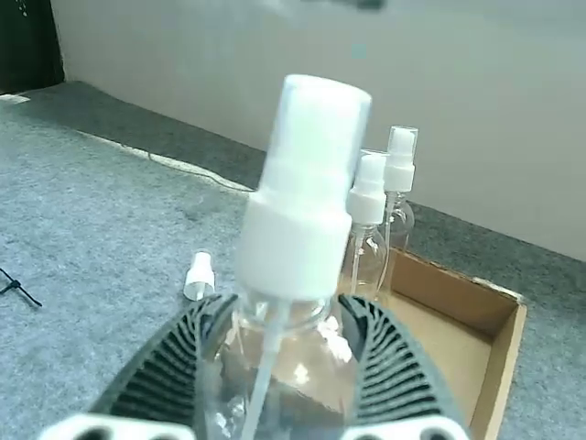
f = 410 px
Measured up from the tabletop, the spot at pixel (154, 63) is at 0.072 m.
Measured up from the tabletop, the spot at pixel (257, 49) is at 0.124 m.
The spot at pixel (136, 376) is 0.164 m above the tabletop.
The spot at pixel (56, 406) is 0.000 m above the tabletop.
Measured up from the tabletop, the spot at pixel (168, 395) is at 0.162 m.
